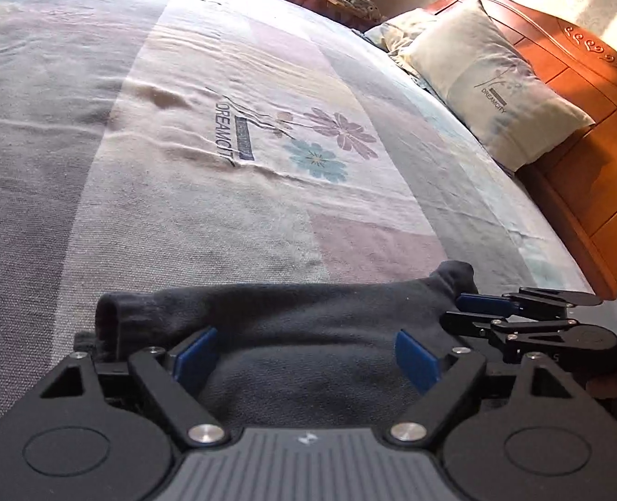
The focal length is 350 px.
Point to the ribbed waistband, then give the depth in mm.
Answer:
(110, 323), 113 mm

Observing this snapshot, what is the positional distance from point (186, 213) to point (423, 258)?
22.6 cm

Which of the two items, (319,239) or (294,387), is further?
(319,239)

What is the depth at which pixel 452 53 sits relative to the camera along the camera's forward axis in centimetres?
94.5

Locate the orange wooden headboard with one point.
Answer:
[611, 134]

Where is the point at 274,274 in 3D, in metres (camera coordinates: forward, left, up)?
(0.217, 0.021, -0.015)

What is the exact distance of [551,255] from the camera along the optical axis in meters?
0.62

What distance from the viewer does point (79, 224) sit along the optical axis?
0.16 meters

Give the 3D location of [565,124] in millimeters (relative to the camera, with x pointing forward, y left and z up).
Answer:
(746, -751, 367)

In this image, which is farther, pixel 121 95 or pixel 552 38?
pixel 552 38

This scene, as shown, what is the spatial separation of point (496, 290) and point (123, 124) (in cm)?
42.2

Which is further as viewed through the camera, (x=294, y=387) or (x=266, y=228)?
(x=266, y=228)

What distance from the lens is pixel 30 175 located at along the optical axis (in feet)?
0.52

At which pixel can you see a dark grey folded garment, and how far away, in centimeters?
[311, 332], 16.9 centimeters

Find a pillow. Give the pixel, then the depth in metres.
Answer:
(491,83), 0.856 metres

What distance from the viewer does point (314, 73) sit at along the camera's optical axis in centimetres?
53.1

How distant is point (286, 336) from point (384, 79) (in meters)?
0.82

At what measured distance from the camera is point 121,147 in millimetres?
213

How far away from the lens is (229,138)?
28.9 cm

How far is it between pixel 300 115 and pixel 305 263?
23.8 cm

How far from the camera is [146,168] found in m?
0.21
